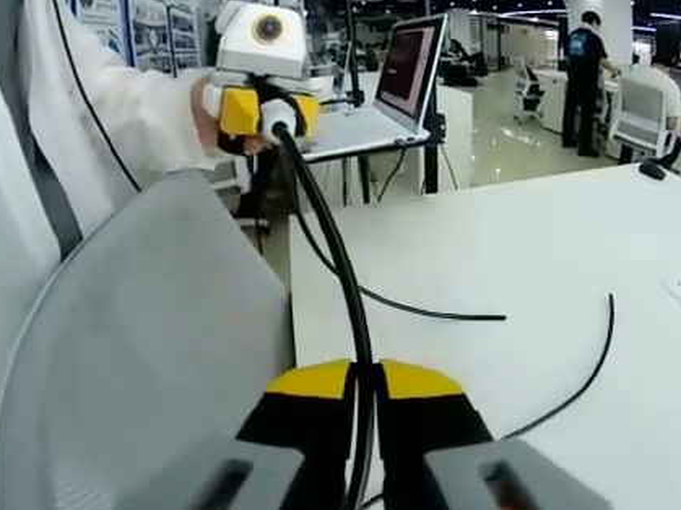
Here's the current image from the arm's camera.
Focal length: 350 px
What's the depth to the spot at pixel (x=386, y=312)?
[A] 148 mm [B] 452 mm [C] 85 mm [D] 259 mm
B
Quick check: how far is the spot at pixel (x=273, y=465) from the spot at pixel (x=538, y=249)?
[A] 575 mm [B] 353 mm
A
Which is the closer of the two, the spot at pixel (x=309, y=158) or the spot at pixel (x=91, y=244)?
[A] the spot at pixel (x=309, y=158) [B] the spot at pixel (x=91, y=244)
B
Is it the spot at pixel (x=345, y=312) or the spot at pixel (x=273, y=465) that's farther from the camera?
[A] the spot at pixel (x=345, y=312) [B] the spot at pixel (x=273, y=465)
A
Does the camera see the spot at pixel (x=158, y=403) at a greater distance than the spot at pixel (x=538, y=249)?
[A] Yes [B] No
B
